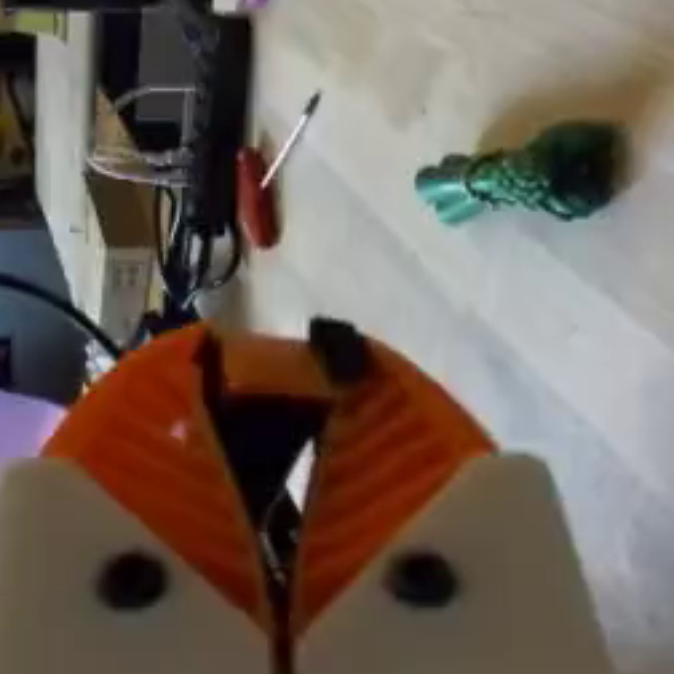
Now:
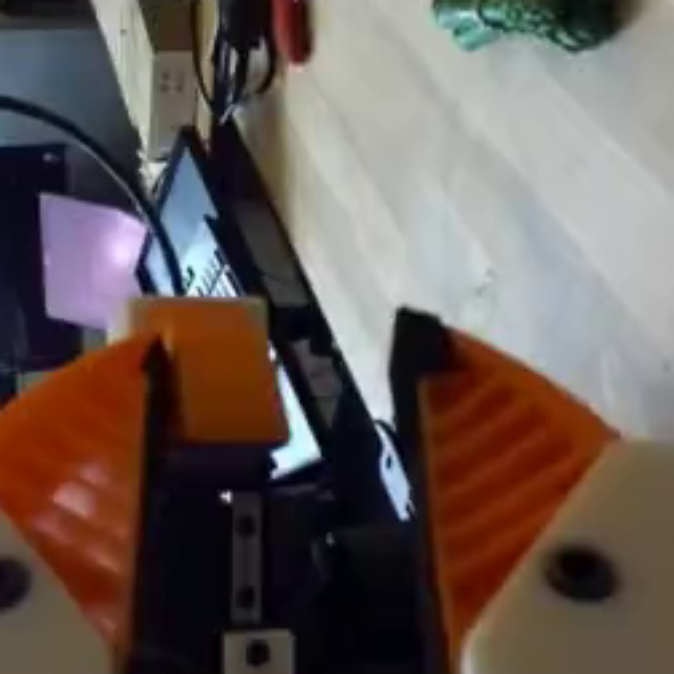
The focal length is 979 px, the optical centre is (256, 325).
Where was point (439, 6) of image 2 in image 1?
[423, 181]
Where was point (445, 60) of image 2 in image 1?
[424, 237]
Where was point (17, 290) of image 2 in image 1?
out of view
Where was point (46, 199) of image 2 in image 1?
out of view
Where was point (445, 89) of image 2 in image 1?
[425, 264]
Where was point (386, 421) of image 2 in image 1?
hidden
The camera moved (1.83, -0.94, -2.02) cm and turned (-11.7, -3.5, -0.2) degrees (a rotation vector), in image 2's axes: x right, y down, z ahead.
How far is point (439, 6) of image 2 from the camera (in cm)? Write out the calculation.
Match in image 1: (423, 181)
Lens distortion: small
Without the rotation = (423, 181) rotated by (11.7, 3.5, 0.2) degrees = (497, -35)
Disparity in x = 497 - 439 = 58 px
Pixels from centre = 497 - 256 = 241 px
Depth = (focal length * move right - pixels from centre * move ahead) / disparity = (979 * 1.83 - 241 * (-2.02)) / 58 = (1791.57 - (-486.82)) / 58 = 2278.39 / 58 = 39.3 cm
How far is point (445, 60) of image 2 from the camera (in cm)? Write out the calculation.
Match in image 1: (424, 237)
Lens distortion: small
Without the rotation = (424, 237) rotated by (11.7, 3.5, 0.2) degrees = (495, 27)
Disparity in x = 495 - 445 = 50 px
Pixels from centre = 495 - 256 = 239 px
Depth = (focal length * move right - pixels from centre * move ahead) / disparity = (979 * 1.83 - 239 * (-2.02)) / 50 = (1791.57 - (-482.78)) / 50 = 2274.35 / 50 = 45.5 cm
